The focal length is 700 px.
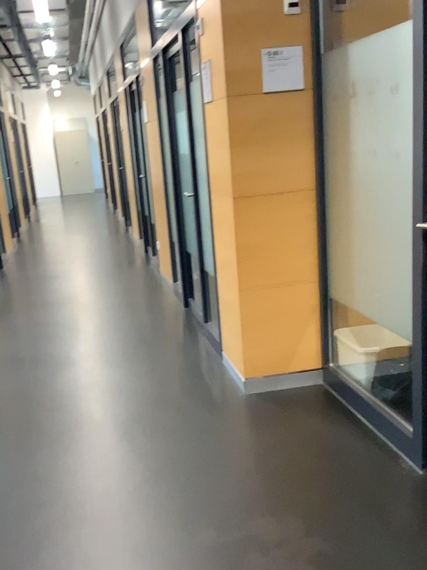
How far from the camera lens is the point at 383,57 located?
358 centimetres

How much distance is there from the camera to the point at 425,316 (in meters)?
2.70

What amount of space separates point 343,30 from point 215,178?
0.98 metres

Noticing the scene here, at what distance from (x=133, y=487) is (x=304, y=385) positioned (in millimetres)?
1361

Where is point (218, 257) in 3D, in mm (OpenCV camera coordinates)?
(28, -148, 3807)

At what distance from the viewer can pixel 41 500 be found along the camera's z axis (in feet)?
9.35

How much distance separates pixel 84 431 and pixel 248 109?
183 cm

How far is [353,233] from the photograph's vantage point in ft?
12.4

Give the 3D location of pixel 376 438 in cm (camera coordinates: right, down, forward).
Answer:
(74, 70, 321)

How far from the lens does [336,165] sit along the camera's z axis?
3738mm

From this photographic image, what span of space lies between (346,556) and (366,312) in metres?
1.72

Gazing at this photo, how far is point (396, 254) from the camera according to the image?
3.74 m

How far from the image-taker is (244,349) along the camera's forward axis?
389 centimetres

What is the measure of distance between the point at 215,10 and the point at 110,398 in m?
2.13

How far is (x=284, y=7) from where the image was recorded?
11.7ft

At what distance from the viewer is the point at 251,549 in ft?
7.92

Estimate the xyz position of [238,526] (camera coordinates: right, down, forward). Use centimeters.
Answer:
(9, 90, 257)

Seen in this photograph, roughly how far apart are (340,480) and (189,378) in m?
1.56
